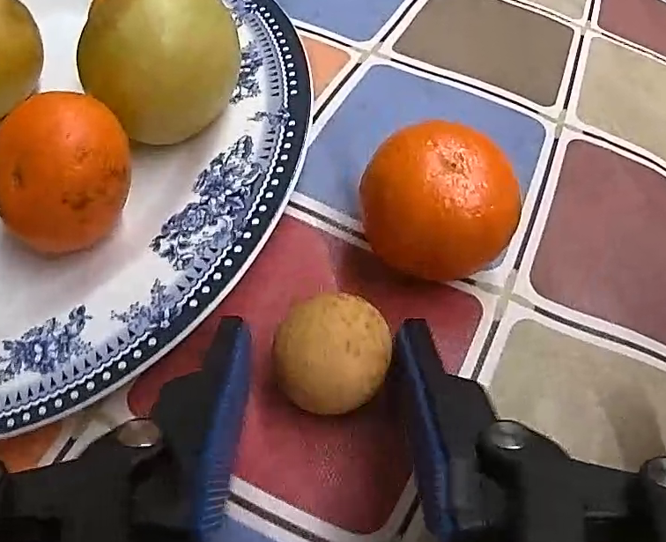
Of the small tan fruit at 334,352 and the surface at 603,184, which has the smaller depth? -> the small tan fruit at 334,352
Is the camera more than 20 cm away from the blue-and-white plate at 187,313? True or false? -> false
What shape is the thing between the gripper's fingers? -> Round, like a ball
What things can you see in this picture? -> Fruit, a patterned plate, a checked tablecloth and gripper fingers
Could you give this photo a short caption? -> Robot gripper reaching for fruit on a table
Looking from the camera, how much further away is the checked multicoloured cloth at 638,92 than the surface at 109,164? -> approx. 7.0 cm
